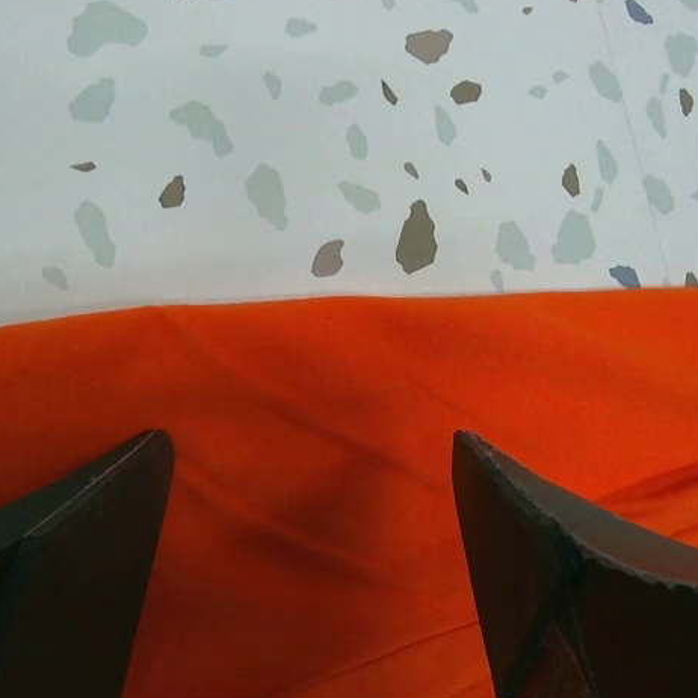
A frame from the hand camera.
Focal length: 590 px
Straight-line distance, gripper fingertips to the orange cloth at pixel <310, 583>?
0.04 meters.
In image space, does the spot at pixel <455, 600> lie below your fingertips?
Yes.
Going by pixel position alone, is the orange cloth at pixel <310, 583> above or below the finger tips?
Below.
